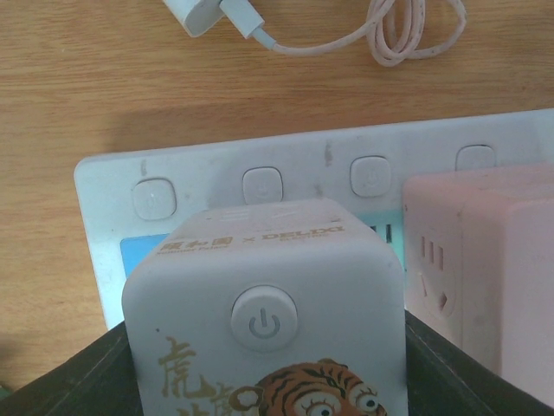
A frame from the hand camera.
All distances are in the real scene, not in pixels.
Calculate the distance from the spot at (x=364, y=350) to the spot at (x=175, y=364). They're about 1.5in apart.
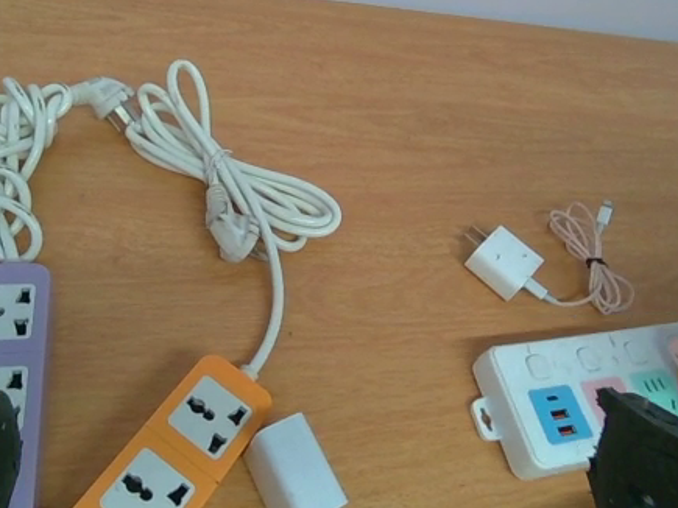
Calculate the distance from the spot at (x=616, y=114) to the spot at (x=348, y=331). They're about 16.9in apart.
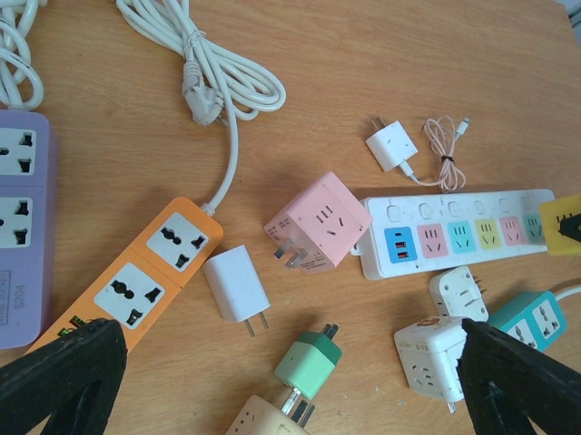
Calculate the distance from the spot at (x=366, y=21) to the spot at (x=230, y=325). They're about 15.9in apart.
